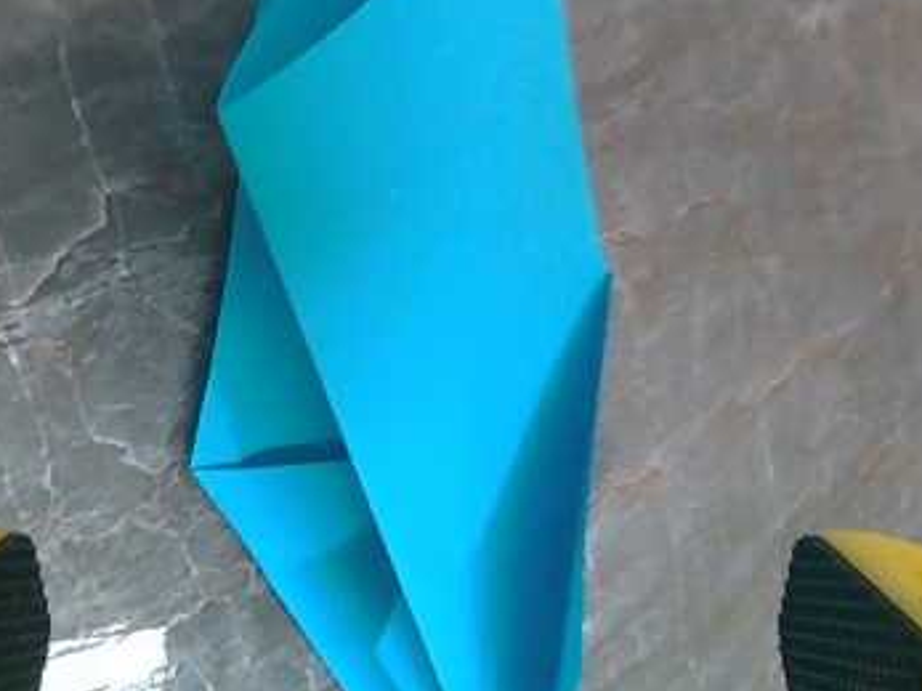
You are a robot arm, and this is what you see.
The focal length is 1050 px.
The Euclidean distance from the gripper fingertips to the slim cyan-blue paper plane located at (397,413) is 0.058 metres.
